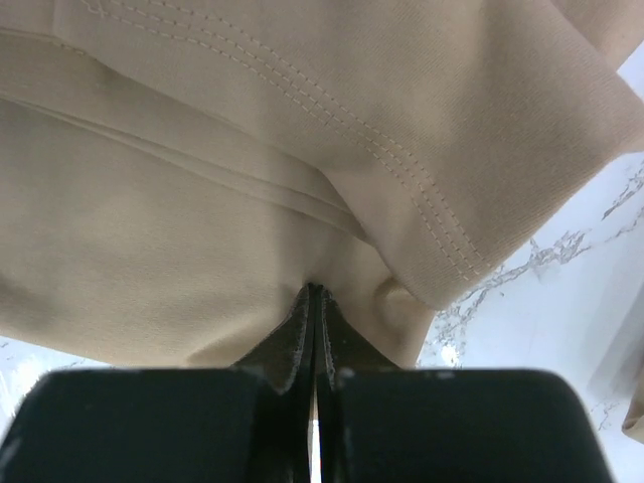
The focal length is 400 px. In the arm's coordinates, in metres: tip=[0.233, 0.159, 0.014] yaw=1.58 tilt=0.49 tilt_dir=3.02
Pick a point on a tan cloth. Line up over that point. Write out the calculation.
Tan cloth: at (208, 156)
Going straight down, the gripper lands at: (315, 297)
Gap right in the picture ≈ -0.033 m
Gap up in the picture ≈ 0.054 m
Picture right, in the arm's axes = (cos(yaw), sin(yaw)) = (cos(1.58), sin(1.58)) = (-0.009, 1.000)
Picture up, in the arm's axes = (-sin(yaw), cos(yaw)) = (-1.000, -0.009)
Move = gap right × picture right + gap up × picture up = -0.033 × (-0.009, 1.000) + 0.054 × (-1.000, -0.009) = (-0.054, -0.033) m
Target = tip + move = (0.233, 0.159) + (-0.054, -0.033) = (0.179, 0.126) m
Length of the move = √((-0.054)² + (-0.033)²) = 0.063 m
Already lined up (within 0.02 m)? 0.063 ≥ 0.02, so no
